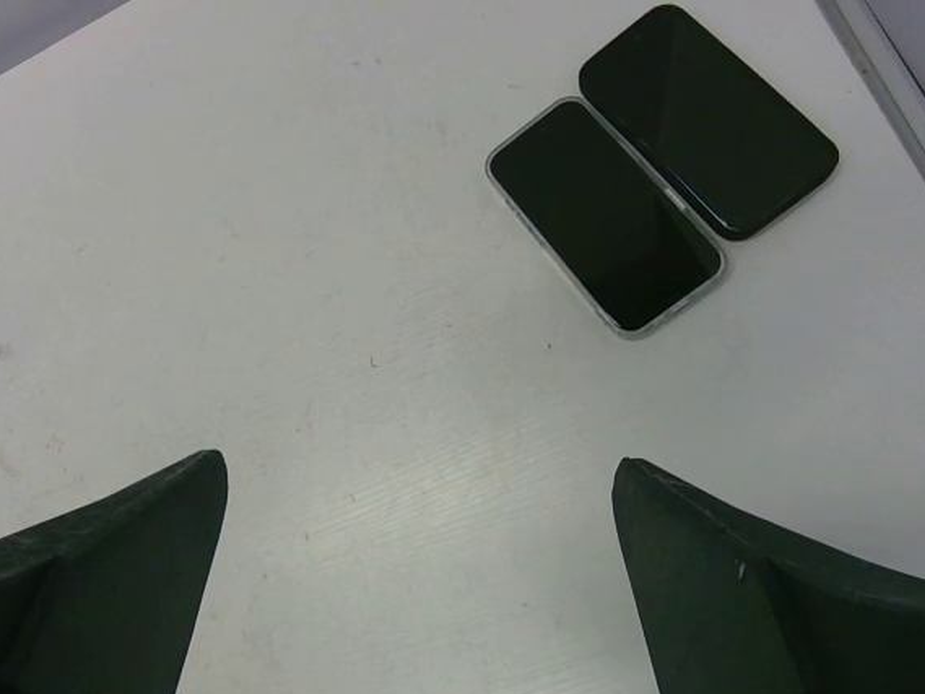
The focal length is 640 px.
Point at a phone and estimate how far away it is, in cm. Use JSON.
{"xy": [733, 147], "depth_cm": 35.8}
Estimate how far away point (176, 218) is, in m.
0.474
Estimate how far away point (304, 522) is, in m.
0.401
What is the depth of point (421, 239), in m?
0.415
